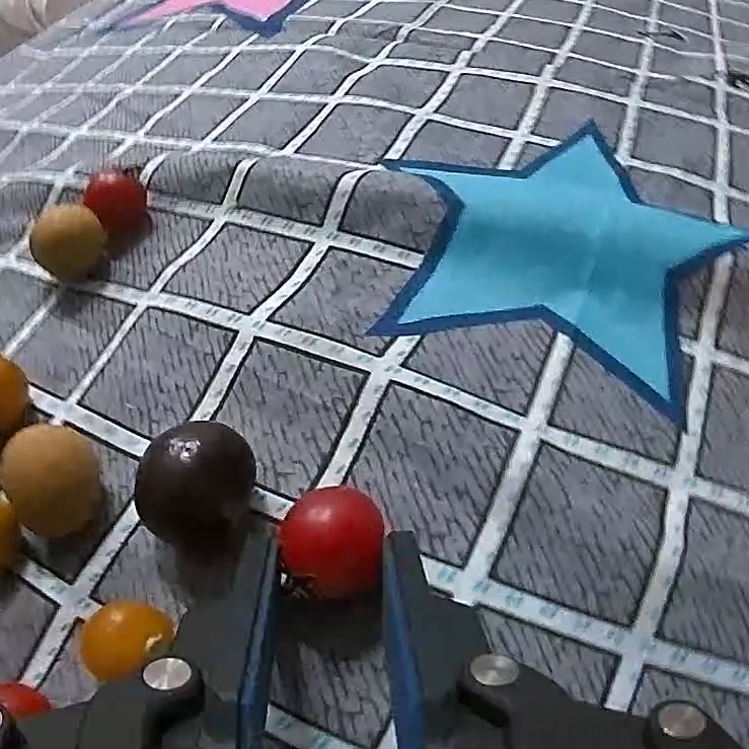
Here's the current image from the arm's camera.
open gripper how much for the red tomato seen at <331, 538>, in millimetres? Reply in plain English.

A gripper closing on the red tomato seen at <331, 538> needs an opening of about 20 mm.

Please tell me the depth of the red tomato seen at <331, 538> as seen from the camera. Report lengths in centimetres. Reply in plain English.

From where the picture was taken, the red tomato seen at <331, 538> is about 11.5 cm away.

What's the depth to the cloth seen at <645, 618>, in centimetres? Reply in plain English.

The cloth seen at <645, 618> appears at a camera distance of 11.3 cm.

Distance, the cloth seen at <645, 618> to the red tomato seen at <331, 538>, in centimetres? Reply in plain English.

A straight line from the cloth seen at <645, 618> to the red tomato seen at <331, 538> would be 6.9 cm long.

